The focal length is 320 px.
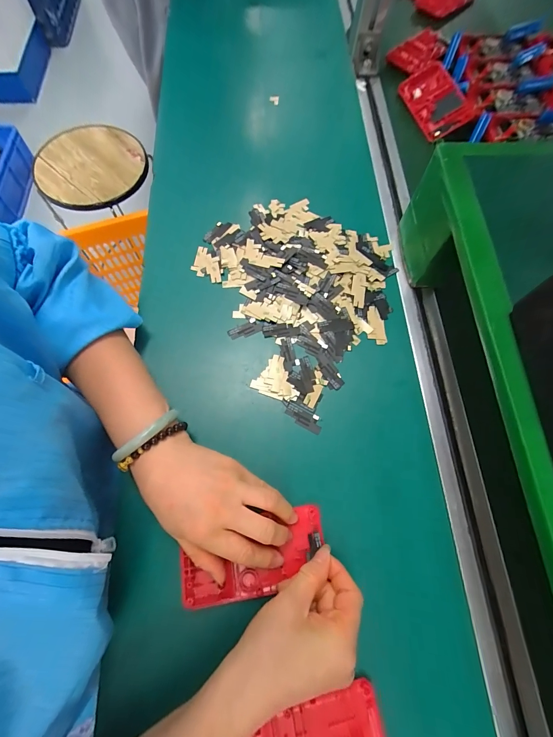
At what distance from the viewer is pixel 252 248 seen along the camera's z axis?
37.9cm

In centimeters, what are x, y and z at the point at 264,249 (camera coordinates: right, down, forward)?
(-1.5, -14.2, 37.8)

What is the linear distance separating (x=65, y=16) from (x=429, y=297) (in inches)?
105.02

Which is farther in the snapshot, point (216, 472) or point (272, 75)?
point (272, 75)

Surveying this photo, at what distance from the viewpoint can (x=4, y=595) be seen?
0.15m

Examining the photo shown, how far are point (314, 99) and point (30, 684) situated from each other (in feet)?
3.02

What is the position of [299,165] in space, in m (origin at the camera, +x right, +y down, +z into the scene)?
(0.067, -0.600, 0.937)

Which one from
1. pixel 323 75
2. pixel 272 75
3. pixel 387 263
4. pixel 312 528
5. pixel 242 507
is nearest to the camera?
pixel 242 507

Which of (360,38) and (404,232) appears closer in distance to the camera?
(404,232)

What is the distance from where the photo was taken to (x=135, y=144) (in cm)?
85.6

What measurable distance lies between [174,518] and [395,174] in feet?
1.52

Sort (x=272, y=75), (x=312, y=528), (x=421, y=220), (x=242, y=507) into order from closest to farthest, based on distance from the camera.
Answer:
(x=242, y=507) < (x=312, y=528) < (x=421, y=220) < (x=272, y=75)

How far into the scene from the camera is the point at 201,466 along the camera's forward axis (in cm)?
25.4

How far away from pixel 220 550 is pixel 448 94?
0.62 metres

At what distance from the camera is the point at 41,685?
17.7cm

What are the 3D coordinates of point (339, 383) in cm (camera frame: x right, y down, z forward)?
(6.6, 1.5, 33.3)

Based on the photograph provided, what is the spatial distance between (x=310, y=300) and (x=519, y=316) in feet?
0.81

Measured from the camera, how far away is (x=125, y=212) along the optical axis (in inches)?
32.41

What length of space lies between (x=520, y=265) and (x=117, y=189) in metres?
0.86

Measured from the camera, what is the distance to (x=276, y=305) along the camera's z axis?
1.177 feet

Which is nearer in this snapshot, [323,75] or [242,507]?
[242,507]

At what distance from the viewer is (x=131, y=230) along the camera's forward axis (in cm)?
85.7

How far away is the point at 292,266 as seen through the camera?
0.37 metres
